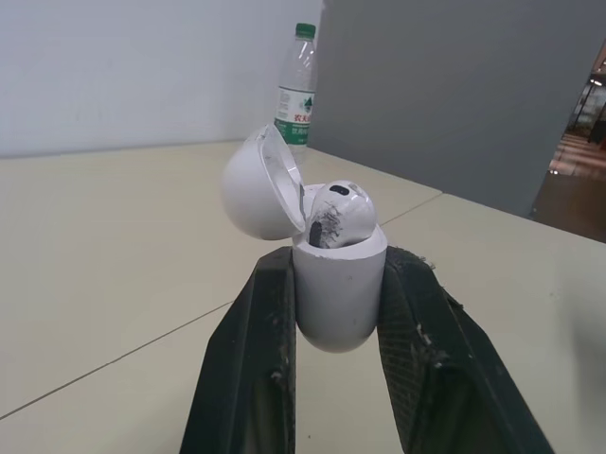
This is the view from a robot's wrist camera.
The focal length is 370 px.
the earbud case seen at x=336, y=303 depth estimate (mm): 77
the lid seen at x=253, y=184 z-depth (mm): 73
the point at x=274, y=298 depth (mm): 69
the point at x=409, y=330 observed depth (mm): 66
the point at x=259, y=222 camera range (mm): 76
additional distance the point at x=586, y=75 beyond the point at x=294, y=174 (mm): 559
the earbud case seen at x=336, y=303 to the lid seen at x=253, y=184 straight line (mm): 29
